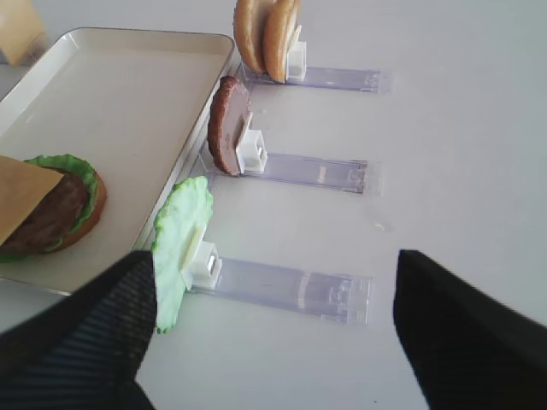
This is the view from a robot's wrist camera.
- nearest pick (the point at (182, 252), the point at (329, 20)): point at (182, 252)
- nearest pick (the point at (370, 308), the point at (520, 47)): point at (370, 308)
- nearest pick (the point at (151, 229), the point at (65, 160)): point at (151, 229)
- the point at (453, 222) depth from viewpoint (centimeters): 34.7
